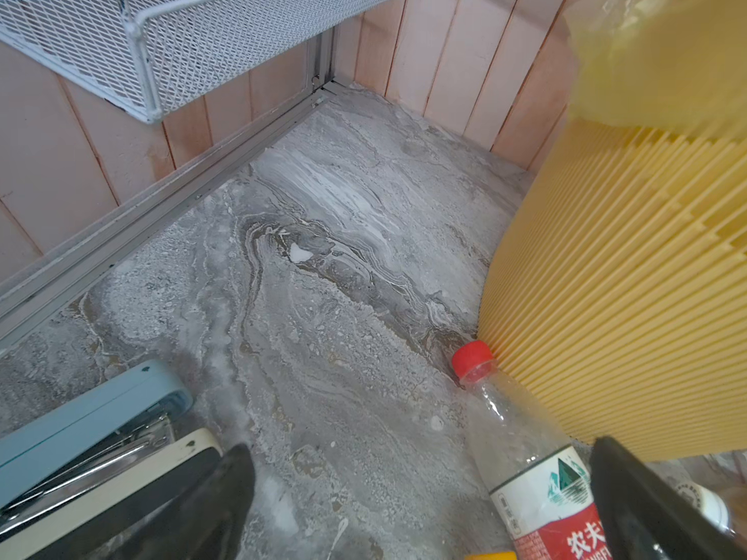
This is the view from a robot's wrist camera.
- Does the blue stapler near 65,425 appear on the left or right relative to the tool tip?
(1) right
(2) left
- 2
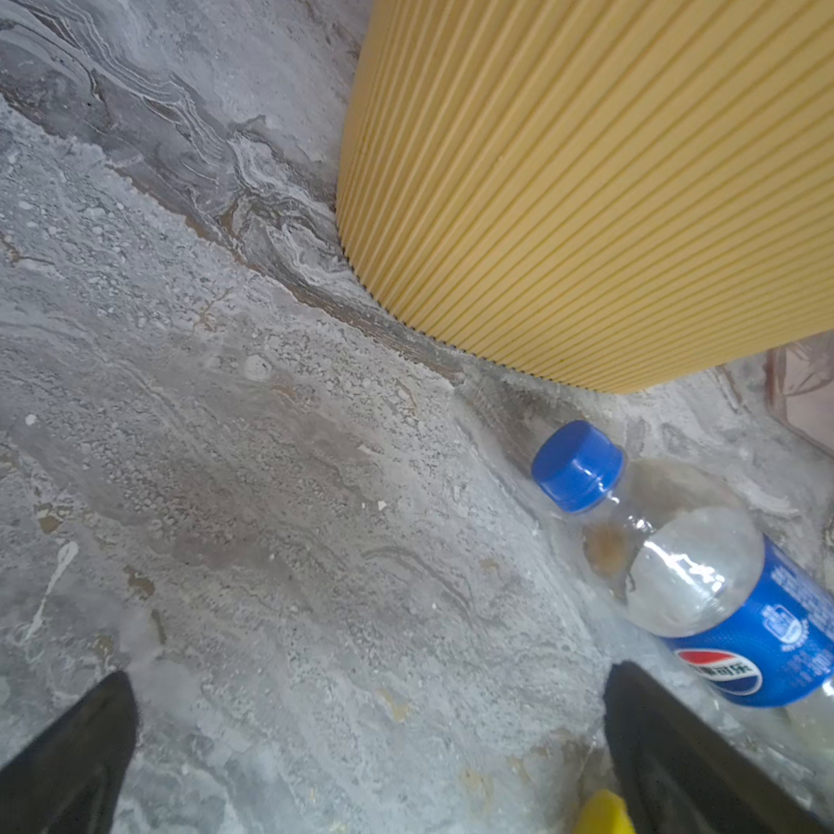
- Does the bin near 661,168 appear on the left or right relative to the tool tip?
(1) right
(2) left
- 1
